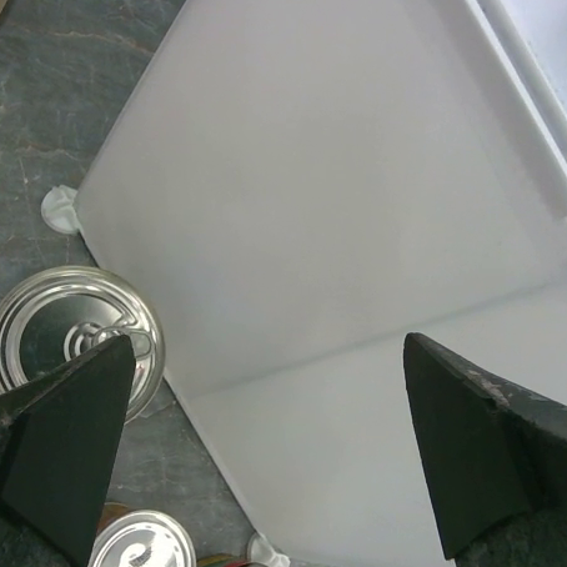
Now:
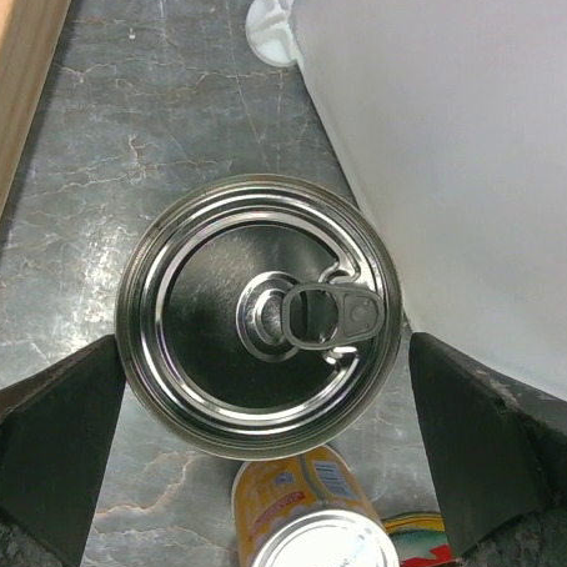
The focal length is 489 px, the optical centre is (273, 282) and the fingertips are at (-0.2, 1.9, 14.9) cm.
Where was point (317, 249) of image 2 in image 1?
[111, 309]
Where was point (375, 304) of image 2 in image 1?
[148, 339]
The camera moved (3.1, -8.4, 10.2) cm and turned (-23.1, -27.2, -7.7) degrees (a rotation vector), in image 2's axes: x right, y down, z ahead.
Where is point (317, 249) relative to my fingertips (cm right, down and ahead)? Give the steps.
Match in image 1: (111, 309)
Lens distortion: small
Corrected for the turn = (111, 309) rotated by (23.1, 27.2, 7.7) degrees = (361, 97)
Parallax in y = 97 − 249 = -152 px
Pixels from centre = 97 − 282 = -185 px
Depth = (focal length × move down − pixels from centre × move ahead) ÷ parallax = (489 × (-8.4) − (-185) × 10.2) ÷ (-152) = (-4107.6 − (-1887)) ÷ (-152) = -2220.6 ÷ (-152) = 14.6 cm
Right of the camera = (x − centre x) × depth ÷ focal length = (317 − 273) × 14.6 ÷ 489 = 1.3 cm
Down from the camera = (y − centre y) × depth ÷ focal length = (249 − 282) × 14.6 ÷ 489 = -1.0 cm
From the fingertips = (right, down, depth) − fingertips = (1.3, -1.0, 14.6) − (-0.2, 1.9, 14.9) = (1.5, -2.9, -0.3) cm
Between the fingers? no
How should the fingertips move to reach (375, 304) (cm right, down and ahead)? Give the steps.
Match in image 1: (148, 339)
Lens distortion: small
Corrected for the turn = (148, 339) rotated by (23.1, 27.2, 7.7) degrees = (394, 133)
Parallax in y = 133 − 304 = -171 px
Pixels from centre = 133 − 282 = -149 px
Depth = (focal length × move down − pixels from centre × move ahead) ÷ parallax = (489 × (-8.4) − (-149) × 10.2) ÷ (-171) = (-4107.6 − (-1519.8)) ÷ (-171) = -2587.8 ÷ (-171) = 15.1 cm
Right of the camera = (x − centre x) × depth ÷ focal length = (375 − 273) × 15.1 ÷ 489 = 3.1 cm
Down from the camera = (y − centre y) × depth ÷ focal length = (304 − 282) × 15.1 ÷ 489 = 0.7 cm
From the fingertips = (right, down, depth) − fingertips = (3.1, 0.7, 15.1) − (-0.2, 1.9, 14.9) = (3.3, -1.2, 0.2) cm
Between the fingers? maybe
